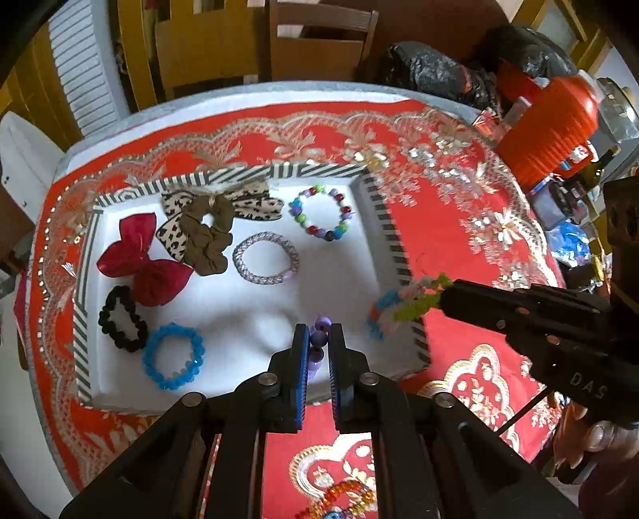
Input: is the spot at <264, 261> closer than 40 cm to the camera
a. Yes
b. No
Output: a
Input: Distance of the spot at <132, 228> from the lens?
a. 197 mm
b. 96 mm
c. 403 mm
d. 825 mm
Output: a
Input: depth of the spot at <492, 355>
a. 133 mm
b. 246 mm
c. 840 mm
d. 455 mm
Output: b
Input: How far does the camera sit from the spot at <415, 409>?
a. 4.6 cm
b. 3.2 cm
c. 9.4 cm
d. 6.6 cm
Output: d
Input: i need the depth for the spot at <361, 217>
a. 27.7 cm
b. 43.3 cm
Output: a
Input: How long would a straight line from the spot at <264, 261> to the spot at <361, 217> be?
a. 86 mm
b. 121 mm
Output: b
